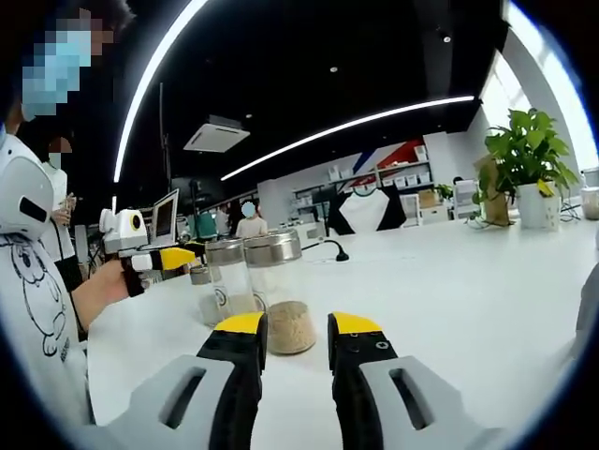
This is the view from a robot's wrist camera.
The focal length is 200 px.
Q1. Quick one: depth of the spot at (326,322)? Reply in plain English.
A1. 9.1 inches, roughly.

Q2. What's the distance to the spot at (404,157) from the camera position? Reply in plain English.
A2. The spot at (404,157) sits about 174.0 inches away.

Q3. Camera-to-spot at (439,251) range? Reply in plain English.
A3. Around 15.7 inches.

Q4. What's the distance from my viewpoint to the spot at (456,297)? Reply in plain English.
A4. Roughly 7.3 inches.

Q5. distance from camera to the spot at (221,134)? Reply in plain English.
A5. I'd say 117.3 inches.

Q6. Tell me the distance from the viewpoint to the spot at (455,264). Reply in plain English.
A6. 11.3 inches or so.

